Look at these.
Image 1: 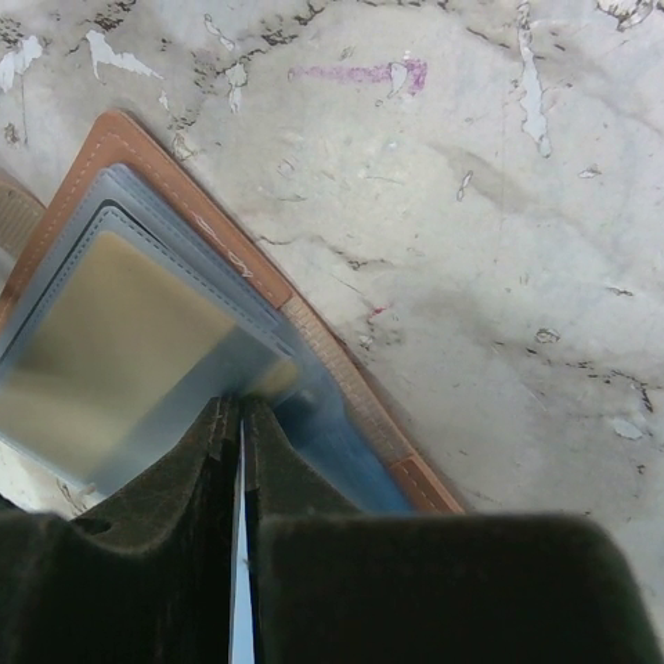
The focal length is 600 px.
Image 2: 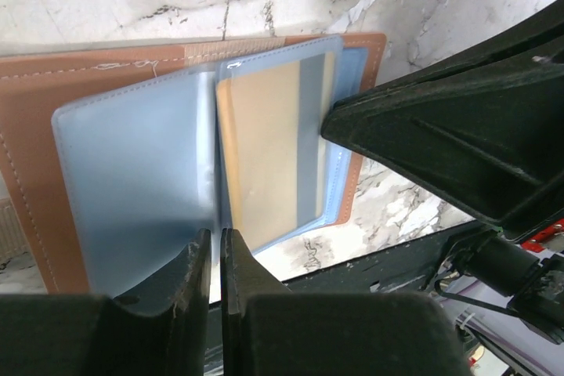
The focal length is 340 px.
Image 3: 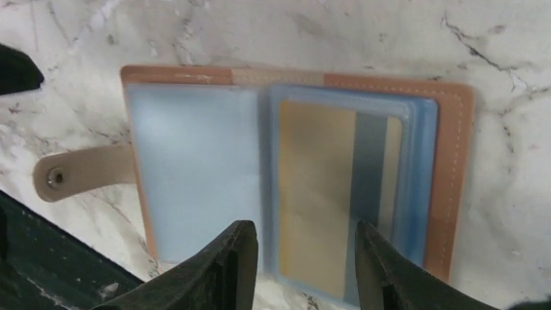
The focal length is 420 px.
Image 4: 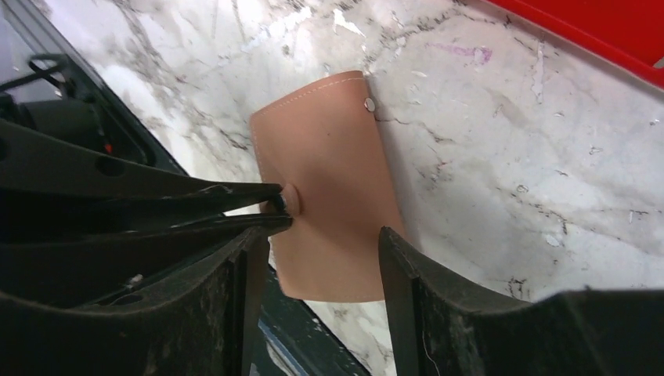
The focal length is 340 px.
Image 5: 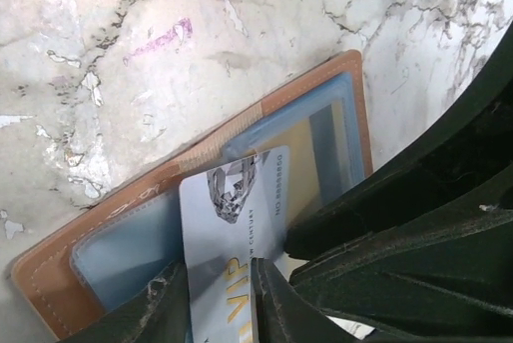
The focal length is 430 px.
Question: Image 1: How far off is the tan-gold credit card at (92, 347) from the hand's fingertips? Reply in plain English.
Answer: The gap is 4.2 centimetres.

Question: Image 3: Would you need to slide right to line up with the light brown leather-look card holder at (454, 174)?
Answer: yes

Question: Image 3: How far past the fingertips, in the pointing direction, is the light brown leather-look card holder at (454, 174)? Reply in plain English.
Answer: Approx. 1.8 centimetres.

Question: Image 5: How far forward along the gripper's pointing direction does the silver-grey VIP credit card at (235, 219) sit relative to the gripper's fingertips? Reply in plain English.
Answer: 2.1 centimetres along the approach axis.

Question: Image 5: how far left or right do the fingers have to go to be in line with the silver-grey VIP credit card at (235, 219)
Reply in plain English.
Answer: 0.4 centimetres right, approximately.

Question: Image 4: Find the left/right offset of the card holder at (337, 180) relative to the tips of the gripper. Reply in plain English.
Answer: Maybe 0.7 centimetres right.

